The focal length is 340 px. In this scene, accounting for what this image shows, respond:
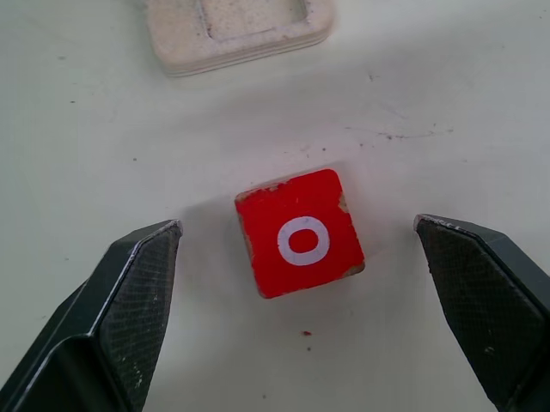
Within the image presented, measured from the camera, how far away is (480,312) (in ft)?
0.23

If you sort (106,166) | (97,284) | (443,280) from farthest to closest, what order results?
(106,166) → (443,280) → (97,284)

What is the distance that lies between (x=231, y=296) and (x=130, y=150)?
0.185ft

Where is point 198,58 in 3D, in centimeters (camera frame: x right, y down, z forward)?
(-2.3, -4.7, 10.8)

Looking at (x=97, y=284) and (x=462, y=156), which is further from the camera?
(x=462, y=156)

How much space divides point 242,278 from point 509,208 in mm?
83

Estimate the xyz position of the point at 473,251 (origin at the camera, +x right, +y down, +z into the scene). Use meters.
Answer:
(0.044, 0.010, 0.073)

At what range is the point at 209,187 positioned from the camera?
10.6 cm

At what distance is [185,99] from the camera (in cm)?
10.9

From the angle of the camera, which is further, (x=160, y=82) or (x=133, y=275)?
(x=160, y=82)

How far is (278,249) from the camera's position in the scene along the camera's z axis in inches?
3.67

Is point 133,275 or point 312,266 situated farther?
point 312,266

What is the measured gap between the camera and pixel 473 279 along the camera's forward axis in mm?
73

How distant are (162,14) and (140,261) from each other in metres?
0.08

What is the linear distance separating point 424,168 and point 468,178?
0.045 ft

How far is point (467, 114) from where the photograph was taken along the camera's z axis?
106 mm

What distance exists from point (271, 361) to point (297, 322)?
13 millimetres

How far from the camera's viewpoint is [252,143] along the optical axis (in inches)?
4.24

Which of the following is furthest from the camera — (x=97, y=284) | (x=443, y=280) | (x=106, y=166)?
(x=106, y=166)

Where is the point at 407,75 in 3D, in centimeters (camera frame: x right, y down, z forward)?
(4.4, -4.2, 10.9)

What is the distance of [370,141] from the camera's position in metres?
0.11

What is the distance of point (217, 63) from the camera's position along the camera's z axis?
0.359 feet
